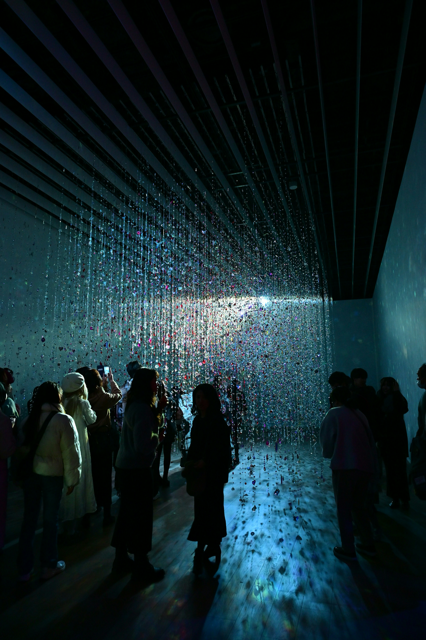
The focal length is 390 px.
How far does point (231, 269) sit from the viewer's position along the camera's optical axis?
31.4 feet

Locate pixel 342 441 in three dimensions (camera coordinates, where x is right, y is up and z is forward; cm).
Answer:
(91, -86, 273)

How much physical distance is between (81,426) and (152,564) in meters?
1.18

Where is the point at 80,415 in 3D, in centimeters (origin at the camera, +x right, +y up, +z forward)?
(-109, -78, 318)

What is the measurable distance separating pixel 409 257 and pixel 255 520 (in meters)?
4.09

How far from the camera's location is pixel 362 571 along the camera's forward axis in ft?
8.22

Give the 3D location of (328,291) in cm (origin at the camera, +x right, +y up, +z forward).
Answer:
(382, 94, 1282)

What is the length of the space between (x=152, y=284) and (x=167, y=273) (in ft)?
1.39

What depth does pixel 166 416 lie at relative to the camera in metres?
5.12

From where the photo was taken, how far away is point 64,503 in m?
3.14

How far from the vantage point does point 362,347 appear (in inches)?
498

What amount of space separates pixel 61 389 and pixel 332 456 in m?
2.04

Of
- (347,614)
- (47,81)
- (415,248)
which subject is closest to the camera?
(347,614)

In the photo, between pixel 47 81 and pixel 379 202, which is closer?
pixel 47 81

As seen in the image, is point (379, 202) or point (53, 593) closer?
point (53, 593)

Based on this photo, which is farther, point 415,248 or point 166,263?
point 166,263

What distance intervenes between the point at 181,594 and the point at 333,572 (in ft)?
3.26

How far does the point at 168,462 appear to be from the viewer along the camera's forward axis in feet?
16.3

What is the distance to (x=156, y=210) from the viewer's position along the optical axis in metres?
7.05

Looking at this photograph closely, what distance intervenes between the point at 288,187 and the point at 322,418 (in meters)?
8.66

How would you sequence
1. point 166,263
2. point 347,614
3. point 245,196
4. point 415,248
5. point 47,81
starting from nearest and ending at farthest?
point 347,614 → point 47,81 → point 415,248 → point 245,196 → point 166,263

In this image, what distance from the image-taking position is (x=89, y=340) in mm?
7836

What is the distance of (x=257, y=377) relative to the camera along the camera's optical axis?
1150cm
